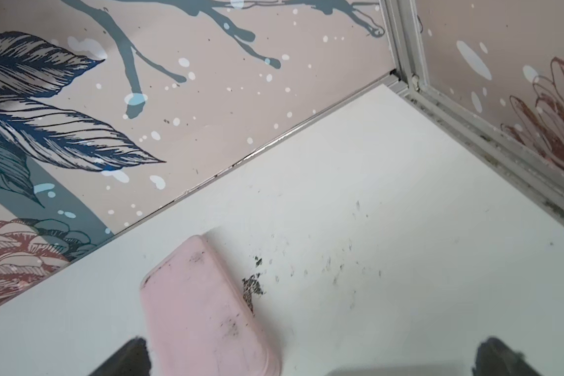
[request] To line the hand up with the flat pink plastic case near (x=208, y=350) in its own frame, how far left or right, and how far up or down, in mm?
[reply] left by 91 mm, down by 182 mm
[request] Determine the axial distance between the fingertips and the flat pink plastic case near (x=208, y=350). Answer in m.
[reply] approx. 0.13 m
